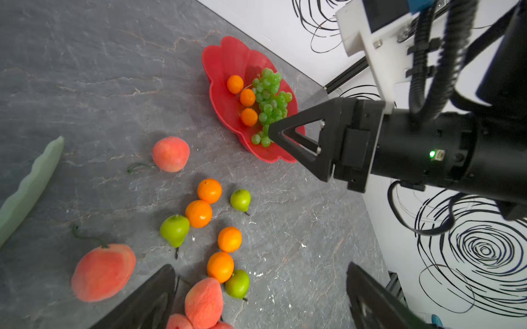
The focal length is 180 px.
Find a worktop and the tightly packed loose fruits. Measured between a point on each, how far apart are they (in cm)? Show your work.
Worktop: at (85, 85), depth ≈ 21.5 cm
Tightly packed loose fruits: at (198, 213), depth ≈ 22.8 cm
Offset across the image ≈ 19.1 cm
Depth offset = 22.8 − 21.5 = 1.3 cm
Total distance = √(offset across the image² + depth offset²) = √(19.1² + 1.3²) = 19.1 cm
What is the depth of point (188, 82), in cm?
31.7
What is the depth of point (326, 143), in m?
0.16
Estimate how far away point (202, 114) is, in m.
0.32
